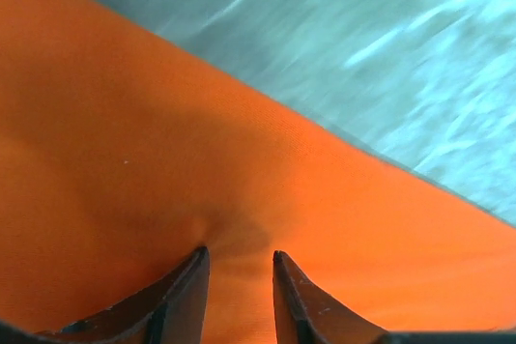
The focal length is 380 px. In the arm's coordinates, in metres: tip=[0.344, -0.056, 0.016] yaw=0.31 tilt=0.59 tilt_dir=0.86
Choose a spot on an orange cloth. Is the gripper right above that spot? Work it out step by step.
Orange cloth: pixel (106, 155)
Going straight down, the gripper lands at: (227, 245)
Offset right in the picture ≈ -0.039 m
Offset up in the picture ≈ 0.049 m
Picture right, in the arm's axes = (cos(yaw), sin(yaw)) = (cos(0.31), sin(0.31)) = (0.952, 0.305)
Picture up, in the arm's axes = (-sin(yaw), cos(yaw)) = (-0.305, 0.952)
Move = offset right × picture right + offset up × picture up = -0.039 × (0.952, 0.305) + 0.049 × (-0.305, 0.952) = (-0.052, 0.035) m
New position = tip + move = (0.344, -0.056) + (-0.052, 0.035) = (0.292, -0.021) m
Length of the move = √((-0.052)² + 0.035²) = 0.063 m
Lined up (within 0.02 m)? 0.063 ≥ 0.02, so no
